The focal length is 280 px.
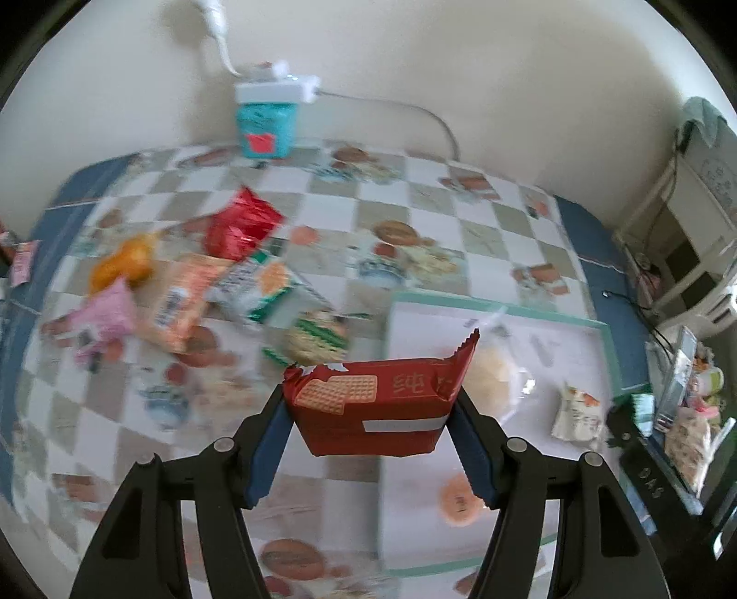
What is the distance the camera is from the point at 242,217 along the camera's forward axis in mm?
233

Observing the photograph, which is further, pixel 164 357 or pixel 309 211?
pixel 309 211

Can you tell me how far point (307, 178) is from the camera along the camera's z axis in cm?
34.2

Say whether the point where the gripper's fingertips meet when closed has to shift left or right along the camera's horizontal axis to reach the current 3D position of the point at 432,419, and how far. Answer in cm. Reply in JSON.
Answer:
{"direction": "right", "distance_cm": 2.3}

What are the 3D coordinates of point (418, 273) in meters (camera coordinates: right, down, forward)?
(0.054, -0.045, 0.289)

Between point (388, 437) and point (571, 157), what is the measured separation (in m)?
0.57

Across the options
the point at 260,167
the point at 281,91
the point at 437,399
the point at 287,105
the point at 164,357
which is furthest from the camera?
the point at 260,167

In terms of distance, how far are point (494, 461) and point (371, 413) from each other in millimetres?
44

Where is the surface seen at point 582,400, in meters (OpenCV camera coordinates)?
(0.224, 0.087, 0.223)

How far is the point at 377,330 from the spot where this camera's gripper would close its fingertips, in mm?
125

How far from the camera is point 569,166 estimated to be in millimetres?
379

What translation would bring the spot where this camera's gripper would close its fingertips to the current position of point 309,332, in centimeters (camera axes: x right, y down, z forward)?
(-4.5, -2.2, 9.0)

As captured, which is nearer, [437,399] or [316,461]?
[437,399]

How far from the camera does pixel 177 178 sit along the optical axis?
322 mm

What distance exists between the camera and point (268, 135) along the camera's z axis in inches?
12.43

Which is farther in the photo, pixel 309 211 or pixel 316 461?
pixel 309 211

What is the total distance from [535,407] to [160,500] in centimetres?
29.4

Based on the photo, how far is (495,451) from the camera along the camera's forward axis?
69 millimetres

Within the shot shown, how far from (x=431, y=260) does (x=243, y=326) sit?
0.667 feet

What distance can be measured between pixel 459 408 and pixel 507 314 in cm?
20.3

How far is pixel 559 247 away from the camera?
1.164 feet

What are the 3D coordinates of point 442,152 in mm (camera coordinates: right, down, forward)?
(128, -276, 409)

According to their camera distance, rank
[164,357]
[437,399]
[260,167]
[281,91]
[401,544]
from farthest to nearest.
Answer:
[260,167] > [281,91] > [164,357] > [401,544] > [437,399]

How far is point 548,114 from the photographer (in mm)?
302

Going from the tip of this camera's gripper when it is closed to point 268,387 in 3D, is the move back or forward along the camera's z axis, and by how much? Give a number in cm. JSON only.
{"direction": "forward", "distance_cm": 8.6}

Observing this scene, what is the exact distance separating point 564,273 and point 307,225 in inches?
13.79

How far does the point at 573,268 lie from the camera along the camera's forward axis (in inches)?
13.30
